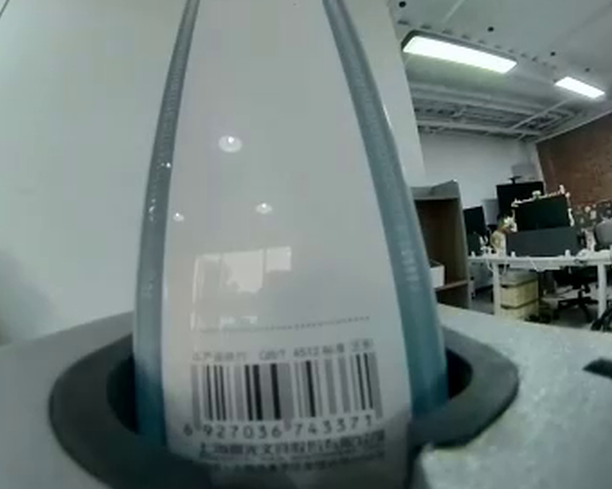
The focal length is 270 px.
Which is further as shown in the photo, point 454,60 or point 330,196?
point 454,60

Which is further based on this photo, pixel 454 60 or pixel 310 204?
pixel 454 60

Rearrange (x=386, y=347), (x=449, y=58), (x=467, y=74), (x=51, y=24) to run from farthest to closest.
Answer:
(x=467, y=74) → (x=449, y=58) → (x=51, y=24) → (x=386, y=347)

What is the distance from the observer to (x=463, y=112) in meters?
3.39

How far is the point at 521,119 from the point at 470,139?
1.05 m

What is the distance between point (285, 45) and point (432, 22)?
8.654 feet

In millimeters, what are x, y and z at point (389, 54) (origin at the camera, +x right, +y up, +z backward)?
(371, 768, -926)

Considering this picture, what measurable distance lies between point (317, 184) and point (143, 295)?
61mm

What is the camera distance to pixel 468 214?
309.9cm

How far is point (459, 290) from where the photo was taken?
2.822ft

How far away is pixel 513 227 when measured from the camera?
102.02 inches

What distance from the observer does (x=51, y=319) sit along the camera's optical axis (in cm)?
68.0

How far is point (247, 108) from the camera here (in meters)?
0.08

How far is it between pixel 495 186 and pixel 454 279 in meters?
4.40

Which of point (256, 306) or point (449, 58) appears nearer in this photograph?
point (256, 306)

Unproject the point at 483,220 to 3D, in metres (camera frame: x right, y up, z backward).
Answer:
(2.077, 0.192, -2.939)

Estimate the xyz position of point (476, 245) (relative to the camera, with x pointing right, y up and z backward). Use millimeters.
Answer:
(1928, -88, -2914)

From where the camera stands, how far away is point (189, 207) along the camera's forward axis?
76 mm

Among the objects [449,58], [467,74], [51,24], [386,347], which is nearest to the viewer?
[386,347]

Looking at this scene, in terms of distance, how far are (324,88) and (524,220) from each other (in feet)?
10.19

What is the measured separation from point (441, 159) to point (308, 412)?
4521 mm

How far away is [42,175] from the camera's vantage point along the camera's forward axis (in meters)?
0.65

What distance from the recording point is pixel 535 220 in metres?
2.21
